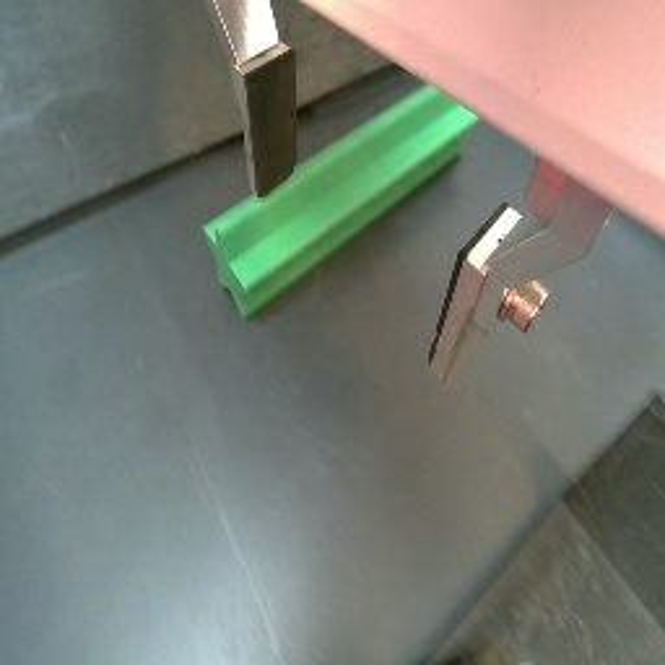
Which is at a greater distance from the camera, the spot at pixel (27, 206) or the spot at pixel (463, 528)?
the spot at pixel (27, 206)
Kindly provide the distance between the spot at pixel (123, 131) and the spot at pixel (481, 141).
approx. 8.0 inches
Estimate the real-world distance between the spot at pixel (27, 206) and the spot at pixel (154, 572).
approx. 5.9 inches
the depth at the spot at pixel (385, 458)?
approx. 6.1 inches
